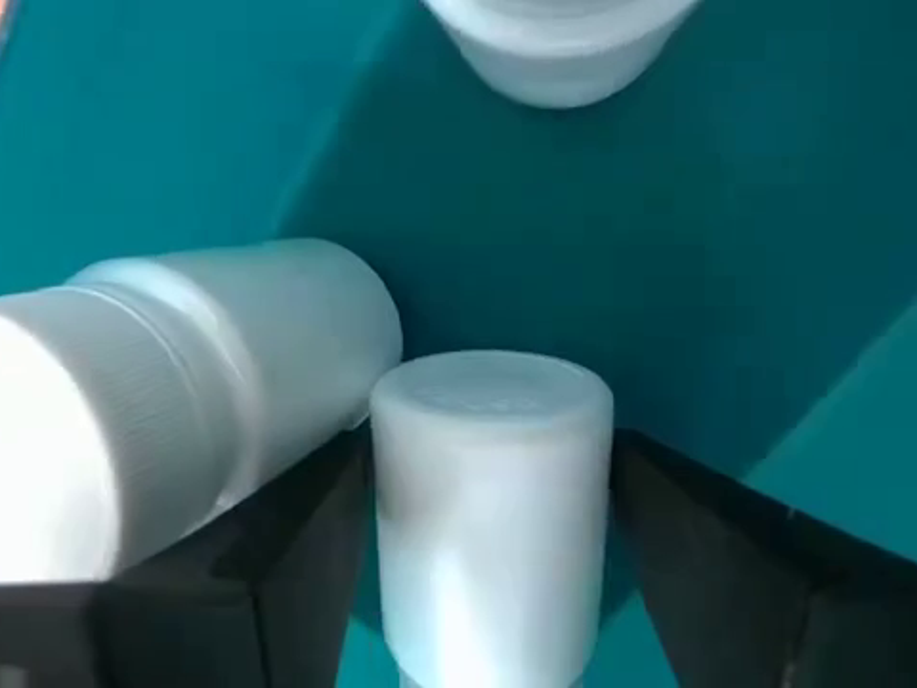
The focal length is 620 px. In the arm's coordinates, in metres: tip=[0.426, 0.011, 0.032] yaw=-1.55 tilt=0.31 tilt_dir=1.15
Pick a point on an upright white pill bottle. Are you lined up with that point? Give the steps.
Upright white pill bottle: pixel (491, 480)
Spot straight below the gripper: (492, 457)
Offset right in the image ≈ 0.004 m
Offset up in the image ≈ 0.006 m, after correcting for the viewing angle (in raw pixels, the point is below the landing spot)
Image right, in the arm's axes = (cos(yaw), sin(yaw)) = (cos(-1.55), sin(-1.55)) = (0.021, -1.000)
Image up, in the arm's axes = (-sin(yaw), cos(yaw)) = (1.000, 0.021)
Move = offset right × image right + offset up × image up = 0.004 × (0.021, -1.000) + 0.006 × (1.000, 0.021) = (0.006, -0.004) m
New position = tip + move = (0.426, 0.011) + (0.006, -0.004) = (0.432, 0.007) m
Length of the move = √(0.006² + (-0.004)²) = 0.007 m
Lined up (within 0.02 m)? 0.007 < 0.02, so yes
